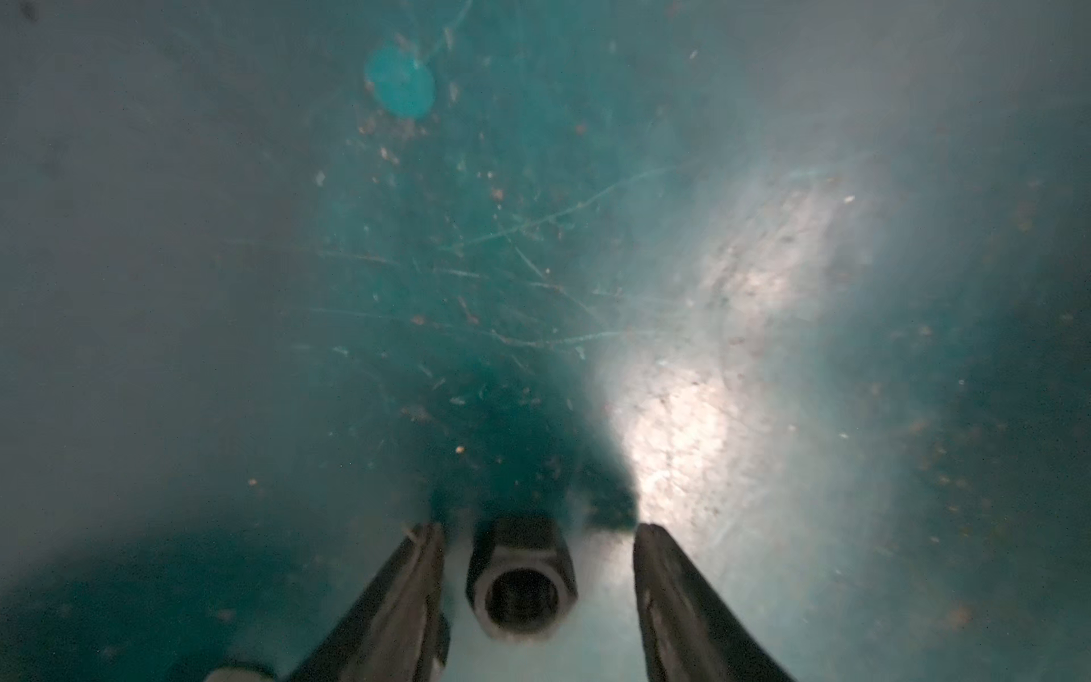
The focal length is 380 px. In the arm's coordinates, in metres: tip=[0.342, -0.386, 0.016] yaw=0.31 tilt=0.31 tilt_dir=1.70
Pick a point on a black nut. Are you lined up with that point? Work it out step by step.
Black nut: pixel (520, 581)
Spot straight below the gripper: (539, 546)
Error right in the picture ≈ -0.005 m
Error up in the picture ≈ -0.008 m
Picture right, in the arm's axes = (cos(yaw), sin(yaw)) = (cos(0.31), sin(0.31)) = (0.952, 0.305)
Picture up, in the arm's axes = (-sin(yaw), cos(yaw)) = (-0.305, 0.952)
Move = error right * picture right + error up * picture up = -0.005 * (0.952, 0.305) + (-0.008) * (-0.305, 0.952) = (-0.002, -0.009) m
Target = tip + move = (0.342, -0.386) + (-0.002, -0.009) = (0.340, -0.395) m
Length of the move = sqrt((-0.002)^2 + (-0.009)^2) = 0.009 m
Lined up (within 0.02 m)? 0.009 < 0.02, so yes
